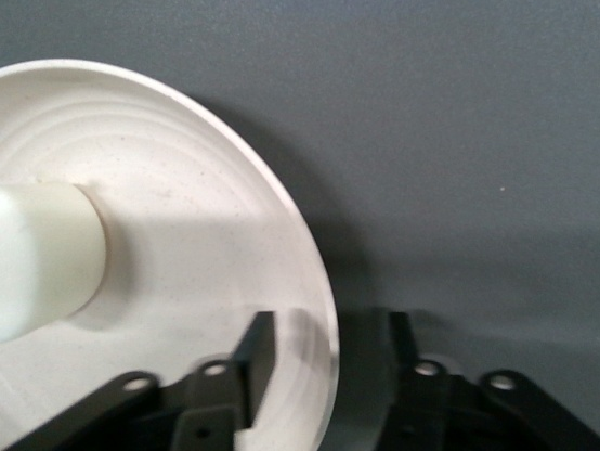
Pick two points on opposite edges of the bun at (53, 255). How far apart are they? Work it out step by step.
Real size ≈ 5.2 cm
Opposite edges: (53, 182), (53, 321)
Size in the image = 321 − 182 = 139 px
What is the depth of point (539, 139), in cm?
14.7
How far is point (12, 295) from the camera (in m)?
0.13
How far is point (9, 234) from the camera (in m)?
0.13
